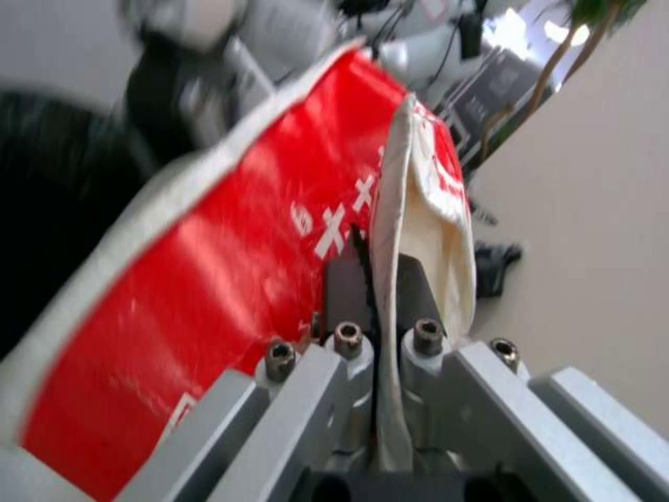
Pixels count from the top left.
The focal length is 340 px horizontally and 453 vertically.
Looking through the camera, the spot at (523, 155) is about 1.678 m away.
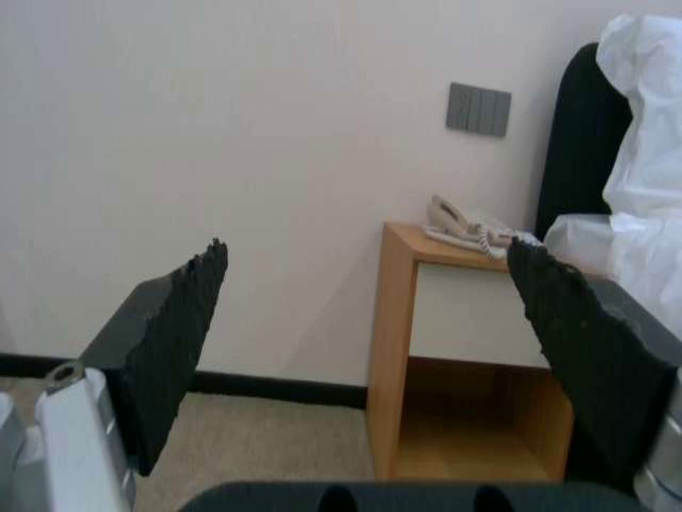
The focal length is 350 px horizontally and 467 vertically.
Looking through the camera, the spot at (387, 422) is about 0.781 m away.
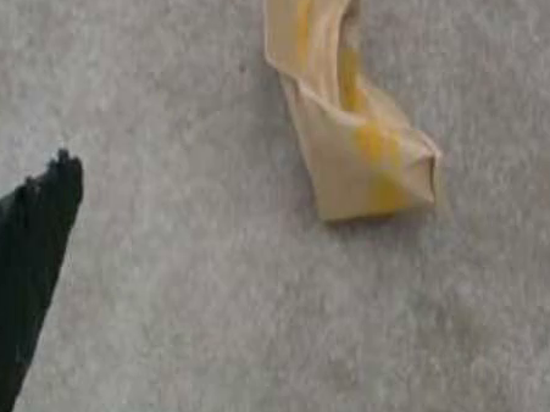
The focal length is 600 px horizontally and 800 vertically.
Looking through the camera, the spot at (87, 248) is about 0.368 m away.
